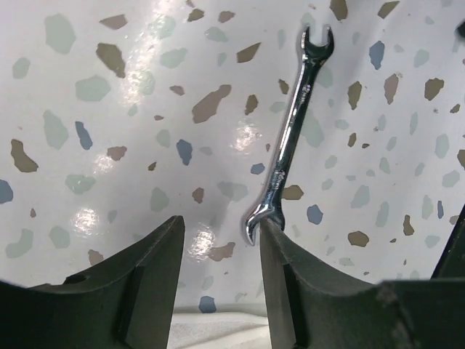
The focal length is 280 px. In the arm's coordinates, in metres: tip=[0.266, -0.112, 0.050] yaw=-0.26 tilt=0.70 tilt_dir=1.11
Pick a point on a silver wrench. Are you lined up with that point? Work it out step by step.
Silver wrench: pixel (315, 54)
Where the gripper would land if lowered vertically: (213, 204)
Offset right in the image ~ 0.067 m
Offset up in the image ~ 0.099 m
Image right, in the arm's axes = (cos(yaw), sin(yaw)) = (cos(-0.26), sin(-0.26)) = (0.966, -0.257)
Image up, in the arm's axes = (-sin(yaw), cos(yaw)) = (0.257, 0.966)
Move = offset right * image right + offset up * image up = 0.067 * (0.966, -0.257) + 0.099 * (0.257, 0.966) = (0.090, 0.078) m
Goal = tip + move = (0.266, -0.112) + (0.090, 0.078) = (0.356, -0.034) m
Distance to move = sqrt(0.090**2 + 0.078**2) = 0.119 m
Lined up (within 0.02 m)? 0.119 >= 0.02, so no
